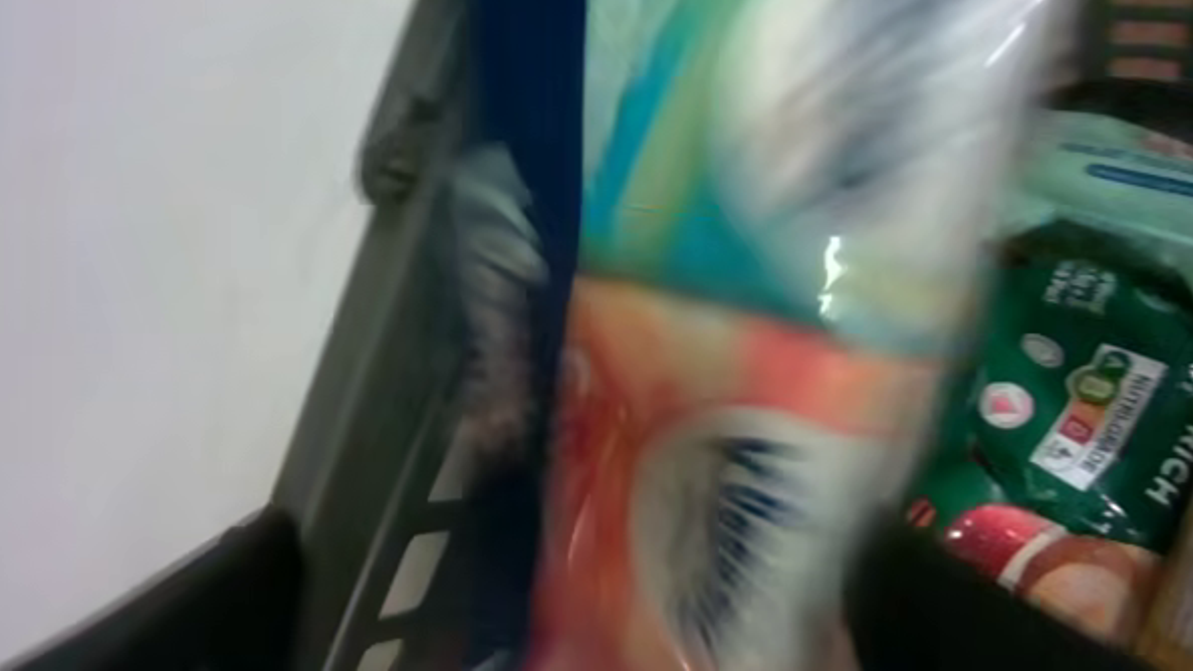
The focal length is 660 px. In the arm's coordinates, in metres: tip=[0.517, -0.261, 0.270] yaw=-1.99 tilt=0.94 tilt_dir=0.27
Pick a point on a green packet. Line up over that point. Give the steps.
Green packet: at (1093, 400)
Spot straight below the gripper: (911, 496)
Gap right in the image ~ 0.051 m
Gap up in the image ~ 0.029 m
Image right, in the arm's axes = (cos(yaw), sin(yaw)) = (cos(-1.99), sin(-1.99)) = (-0.407, -0.913)
Image up, in the arm's axes = (-sin(yaw), cos(yaw)) = (0.913, -0.407)
Move = gap right * image right + gap up * image up = 0.051 * (-0.407, -0.913) + 0.029 * (0.913, -0.407) = (0.006, -0.058) m
Target = tip + move = (0.517, -0.261) + (0.006, -0.058) = (0.523, -0.319) m
Distance to move = sqrt(0.006**2 + (-0.058)**2) = 0.058 m
Lined up before the move (within 0.02 m)? 0.058 >= 0.02, so no
